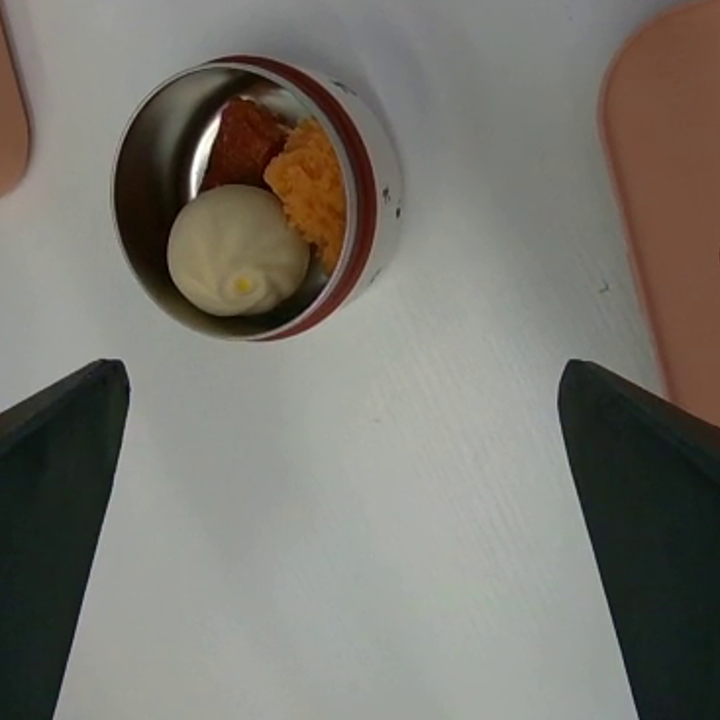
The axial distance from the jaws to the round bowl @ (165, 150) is 17.3cm.
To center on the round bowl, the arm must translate left.
